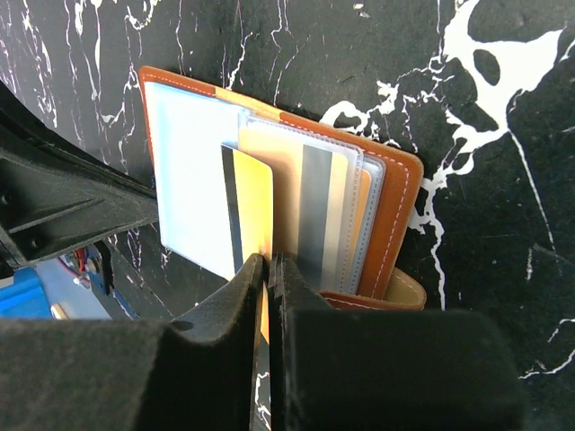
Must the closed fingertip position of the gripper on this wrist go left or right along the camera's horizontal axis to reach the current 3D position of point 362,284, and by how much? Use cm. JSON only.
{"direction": "right", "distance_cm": 3.6}

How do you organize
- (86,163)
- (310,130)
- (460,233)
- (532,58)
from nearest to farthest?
1. (532,58)
2. (460,233)
3. (310,130)
4. (86,163)

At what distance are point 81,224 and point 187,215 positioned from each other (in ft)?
0.223

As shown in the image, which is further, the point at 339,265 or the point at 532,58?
the point at 339,265

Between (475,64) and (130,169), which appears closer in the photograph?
(475,64)

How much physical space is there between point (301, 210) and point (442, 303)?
59 millimetres

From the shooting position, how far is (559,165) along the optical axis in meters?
0.087

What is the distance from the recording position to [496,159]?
0.095 m

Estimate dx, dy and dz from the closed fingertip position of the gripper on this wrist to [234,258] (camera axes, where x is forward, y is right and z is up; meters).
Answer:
(0.030, -0.019, -0.003)

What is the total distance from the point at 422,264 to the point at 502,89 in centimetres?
5.8

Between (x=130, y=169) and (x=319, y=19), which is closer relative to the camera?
(x=319, y=19)

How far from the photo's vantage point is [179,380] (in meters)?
0.040

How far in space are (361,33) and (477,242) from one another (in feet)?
0.241

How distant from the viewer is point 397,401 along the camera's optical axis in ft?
0.096

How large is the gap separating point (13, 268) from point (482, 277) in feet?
0.813

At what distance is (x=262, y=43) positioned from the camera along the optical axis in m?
0.137

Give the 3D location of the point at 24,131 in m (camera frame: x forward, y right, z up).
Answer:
(0.186, -0.140, 0.046)

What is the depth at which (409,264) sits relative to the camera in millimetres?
124

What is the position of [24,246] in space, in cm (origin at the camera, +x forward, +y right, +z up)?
(19.3, -14.6, -1.5)

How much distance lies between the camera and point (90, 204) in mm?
200

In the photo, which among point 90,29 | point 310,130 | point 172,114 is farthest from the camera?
point 90,29

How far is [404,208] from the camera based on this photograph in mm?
113

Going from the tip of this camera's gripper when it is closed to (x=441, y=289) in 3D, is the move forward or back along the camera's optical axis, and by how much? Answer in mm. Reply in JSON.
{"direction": "back", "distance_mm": 31}

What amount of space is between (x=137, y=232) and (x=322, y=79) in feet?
0.695

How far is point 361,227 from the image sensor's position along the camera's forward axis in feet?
0.400

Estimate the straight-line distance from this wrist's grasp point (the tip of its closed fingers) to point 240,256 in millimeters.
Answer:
29

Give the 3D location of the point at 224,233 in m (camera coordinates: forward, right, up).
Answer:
(0.178, -0.032, -0.008)
